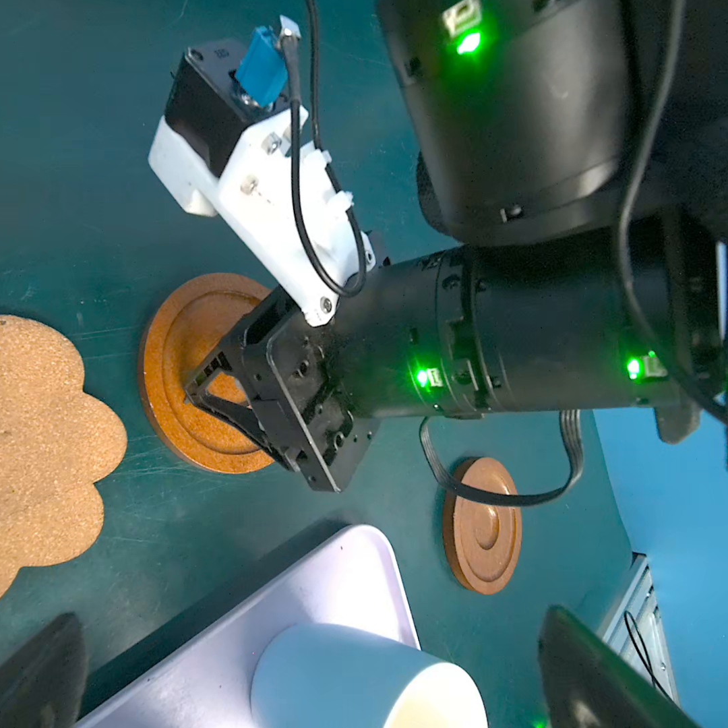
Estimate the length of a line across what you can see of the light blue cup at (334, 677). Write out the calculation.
Physical size ≈ 11.4 cm
Edge pixels: (253, 677), (470, 677)
Apparent size = 470 - 253 = 217 px
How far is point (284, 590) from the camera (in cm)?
27.1
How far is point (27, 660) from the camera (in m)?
0.081
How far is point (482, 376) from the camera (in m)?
0.140
